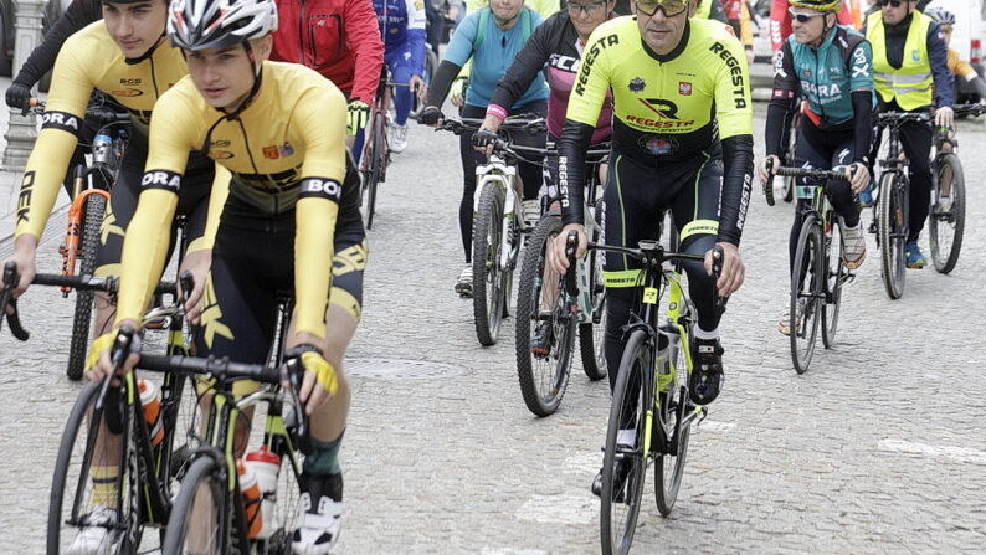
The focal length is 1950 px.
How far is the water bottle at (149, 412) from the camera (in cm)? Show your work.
Edge pixels: (143, 378), (156, 445)
Actual span ~ 17.6 cm
Apparent span = sqrt((156 - 143)**2 + (445 - 378)**2) = 68 px
Depth = focal length * actual span / apparent span = 1950 * 17.6 / 68 = 504.7 cm
